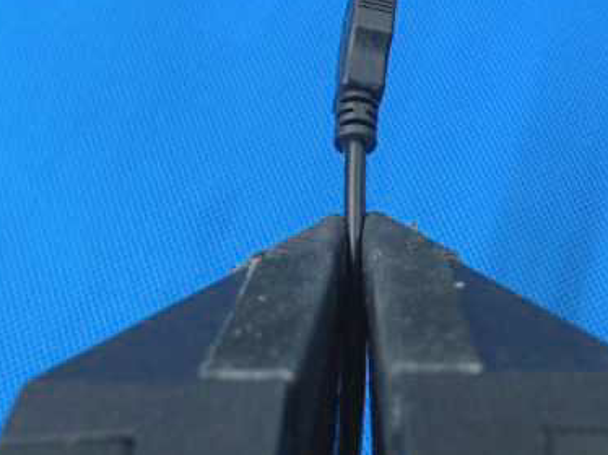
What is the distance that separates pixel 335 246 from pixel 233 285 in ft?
0.06

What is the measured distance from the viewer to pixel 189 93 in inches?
9.73

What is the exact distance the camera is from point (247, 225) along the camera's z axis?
0.765 feet

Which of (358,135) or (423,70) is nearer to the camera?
(358,135)

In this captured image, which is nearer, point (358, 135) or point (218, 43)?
point (358, 135)

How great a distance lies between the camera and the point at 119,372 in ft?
0.32

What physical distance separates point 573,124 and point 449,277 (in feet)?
0.44

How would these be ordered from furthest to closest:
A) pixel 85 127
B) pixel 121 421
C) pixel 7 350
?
pixel 85 127, pixel 7 350, pixel 121 421

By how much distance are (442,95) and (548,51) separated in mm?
29

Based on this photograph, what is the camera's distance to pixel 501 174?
23.9 centimetres

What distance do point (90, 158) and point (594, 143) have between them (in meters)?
0.12

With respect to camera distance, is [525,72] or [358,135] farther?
[525,72]

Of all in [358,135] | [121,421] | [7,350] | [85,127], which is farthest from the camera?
[85,127]

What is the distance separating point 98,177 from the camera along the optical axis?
0.24 m

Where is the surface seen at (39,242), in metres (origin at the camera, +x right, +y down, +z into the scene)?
(-0.056, 0.003, 0.230)

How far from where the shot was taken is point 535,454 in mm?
80

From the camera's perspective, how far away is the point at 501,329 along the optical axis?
0.11m

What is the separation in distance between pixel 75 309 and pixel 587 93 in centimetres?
12.7

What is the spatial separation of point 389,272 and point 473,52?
141 mm

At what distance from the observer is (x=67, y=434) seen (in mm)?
84

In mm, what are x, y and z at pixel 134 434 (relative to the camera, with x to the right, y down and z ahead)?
(-13, 16, 85)

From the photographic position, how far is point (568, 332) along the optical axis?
10.4 centimetres

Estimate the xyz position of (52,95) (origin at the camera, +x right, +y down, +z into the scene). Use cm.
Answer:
(-5.8, -3.1, 24.6)
